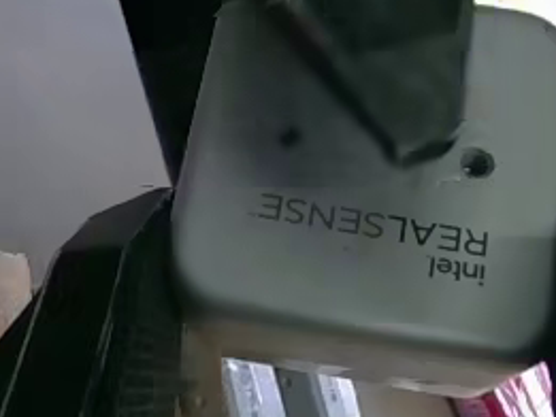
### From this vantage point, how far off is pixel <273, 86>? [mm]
approximately 93 mm

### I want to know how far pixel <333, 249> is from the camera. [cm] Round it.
approximately 9 cm

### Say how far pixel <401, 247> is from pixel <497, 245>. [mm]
approximately 10 mm

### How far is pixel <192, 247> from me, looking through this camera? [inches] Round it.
approximately 3 in

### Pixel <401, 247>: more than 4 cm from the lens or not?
yes

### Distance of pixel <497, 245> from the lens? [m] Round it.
approximately 0.09 m

